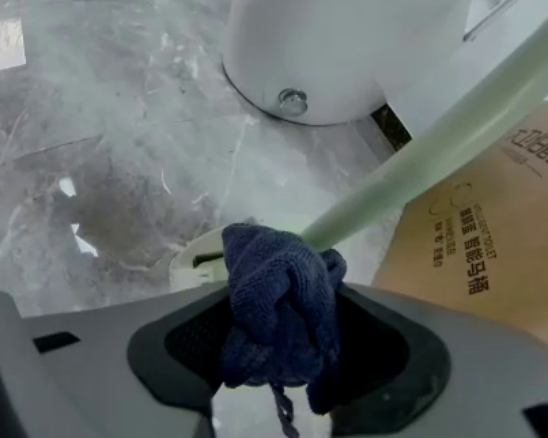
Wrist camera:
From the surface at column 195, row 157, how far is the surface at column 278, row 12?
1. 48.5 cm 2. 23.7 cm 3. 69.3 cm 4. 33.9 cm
2
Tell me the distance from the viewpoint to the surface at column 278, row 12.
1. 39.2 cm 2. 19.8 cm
2
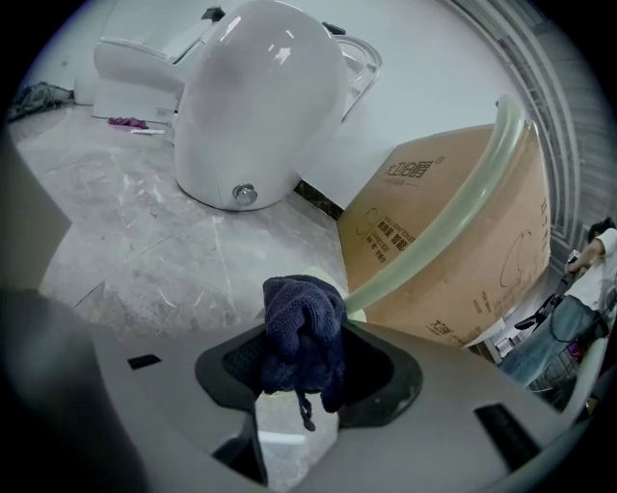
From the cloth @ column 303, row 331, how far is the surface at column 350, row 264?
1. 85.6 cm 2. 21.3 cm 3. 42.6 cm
3
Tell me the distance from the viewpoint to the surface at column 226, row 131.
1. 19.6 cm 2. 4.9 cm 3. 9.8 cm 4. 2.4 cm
1
